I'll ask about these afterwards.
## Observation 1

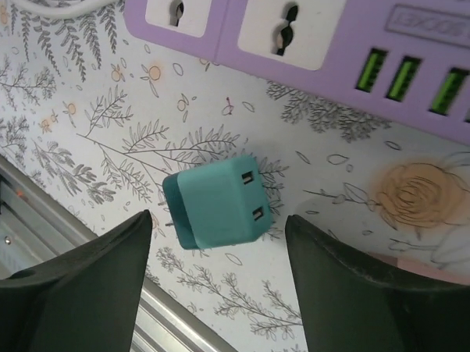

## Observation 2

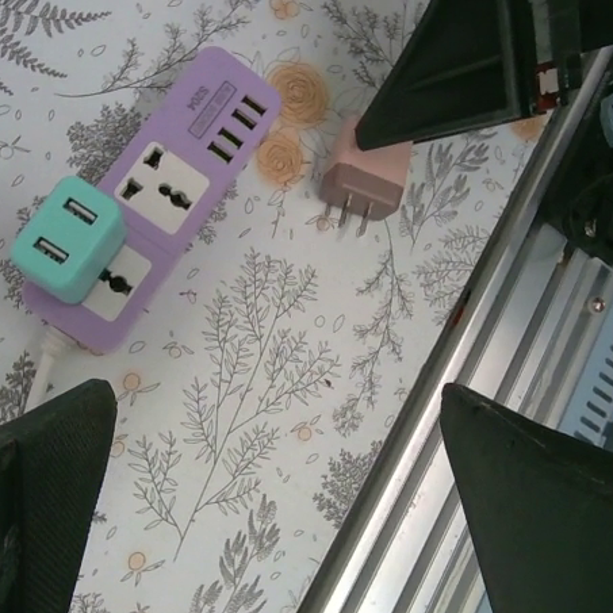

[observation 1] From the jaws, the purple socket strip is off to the right as seen in the photo.
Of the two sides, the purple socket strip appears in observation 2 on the left.
